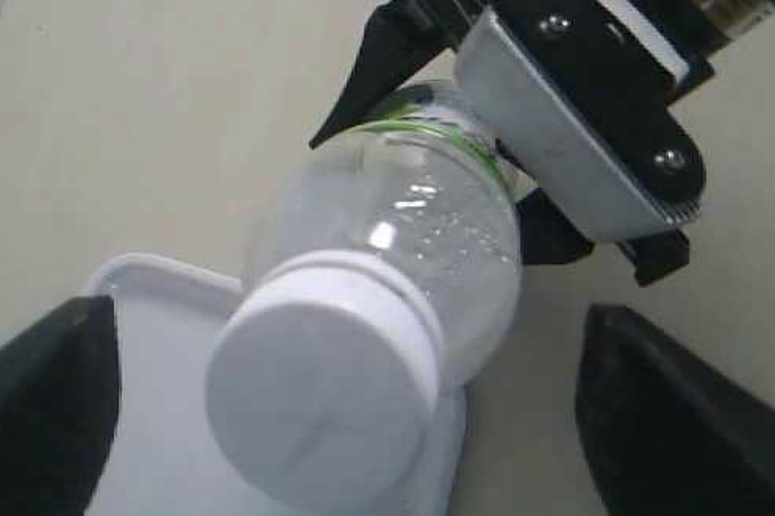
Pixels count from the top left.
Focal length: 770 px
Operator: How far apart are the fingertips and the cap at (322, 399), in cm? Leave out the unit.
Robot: 1.3
